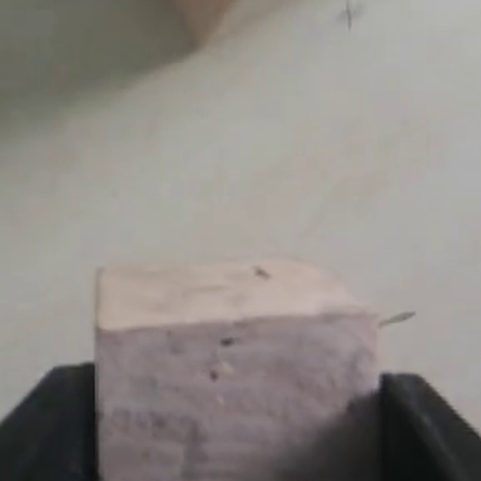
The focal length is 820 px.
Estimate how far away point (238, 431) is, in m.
0.108
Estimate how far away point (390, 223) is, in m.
0.288
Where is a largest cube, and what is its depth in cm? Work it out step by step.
Position in the image: (237, 375)
Edges: (98, 435), (376, 426)
Apparent size = √((376 - 98)² + (435 - 426)²) = 278 px
Actual size ≈ 3.7 cm
Depth = focal length × actual size / apparent size = 820 × 3.7 / 278 = 10.9 cm
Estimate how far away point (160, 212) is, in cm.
27.2
